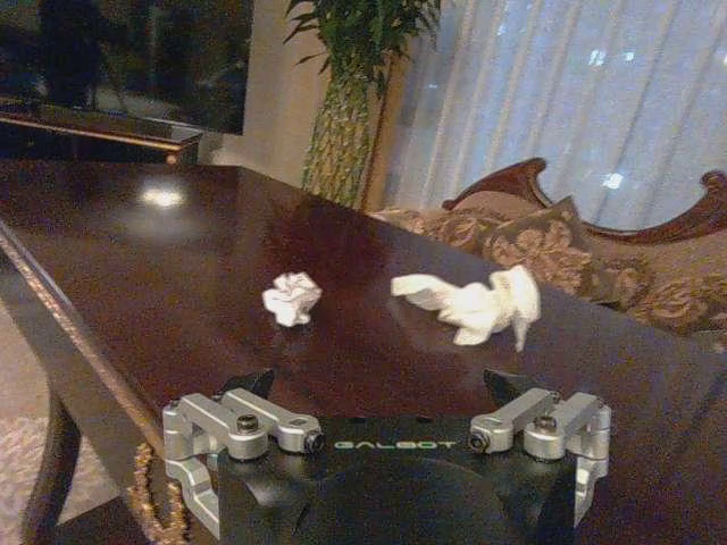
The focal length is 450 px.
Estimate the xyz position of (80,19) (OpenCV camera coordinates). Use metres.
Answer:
(-1.284, -1.182, 2.034)

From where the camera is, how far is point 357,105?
7.180ft

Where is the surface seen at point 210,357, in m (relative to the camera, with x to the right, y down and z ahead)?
(-0.093, 0.052, 0.280)

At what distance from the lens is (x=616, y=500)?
0.225 metres

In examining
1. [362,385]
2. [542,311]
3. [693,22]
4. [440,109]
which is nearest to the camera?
[362,385]

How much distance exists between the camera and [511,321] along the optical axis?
1.206ft

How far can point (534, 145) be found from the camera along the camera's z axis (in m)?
2.361

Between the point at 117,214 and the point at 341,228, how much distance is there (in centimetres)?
27.3

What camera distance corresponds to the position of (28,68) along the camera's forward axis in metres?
2.068

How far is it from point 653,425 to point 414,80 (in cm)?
277.2

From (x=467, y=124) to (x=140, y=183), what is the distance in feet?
7.486

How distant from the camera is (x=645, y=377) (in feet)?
1.166

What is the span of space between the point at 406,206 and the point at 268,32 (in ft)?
4.388

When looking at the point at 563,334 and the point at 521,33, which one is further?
the point at 521,33

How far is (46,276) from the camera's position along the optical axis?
1.091 feet

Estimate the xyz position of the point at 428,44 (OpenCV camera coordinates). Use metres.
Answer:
(0.419, -1.375, 2.631)

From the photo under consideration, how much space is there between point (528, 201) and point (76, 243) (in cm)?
166.3

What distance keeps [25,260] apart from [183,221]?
0.173 meters

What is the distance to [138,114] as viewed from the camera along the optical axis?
2281mm

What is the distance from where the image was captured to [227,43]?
2261 mm

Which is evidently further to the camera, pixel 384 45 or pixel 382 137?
pixel 382 137

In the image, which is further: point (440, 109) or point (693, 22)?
point (440, 109)

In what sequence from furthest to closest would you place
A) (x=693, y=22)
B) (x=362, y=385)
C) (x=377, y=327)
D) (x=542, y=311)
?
(x=693, y=22)
(x=542, y=311)
(x=377, y=327)
(x=362, y=385)
